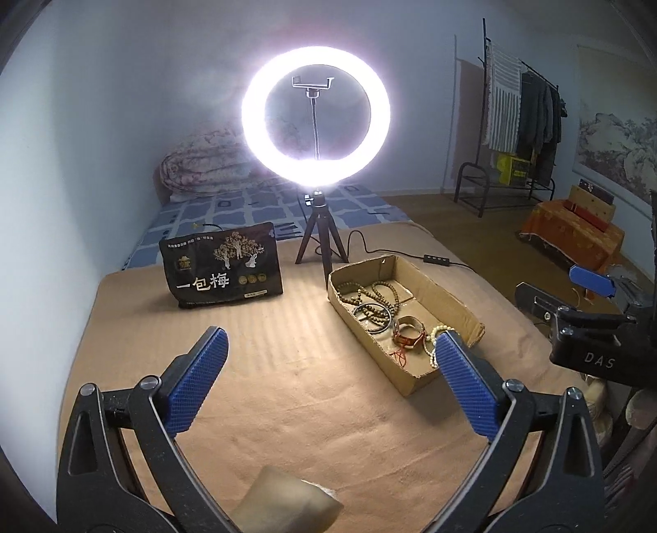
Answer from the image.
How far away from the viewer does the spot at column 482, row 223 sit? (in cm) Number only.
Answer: 167.5
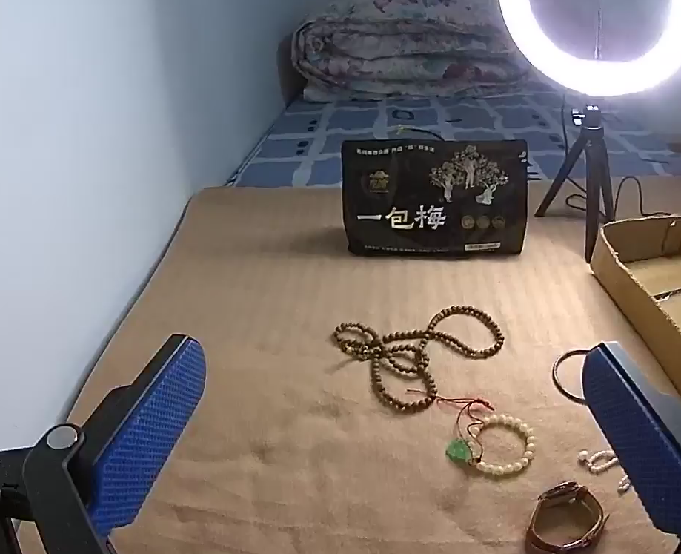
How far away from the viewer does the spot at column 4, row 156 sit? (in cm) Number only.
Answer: 33.7
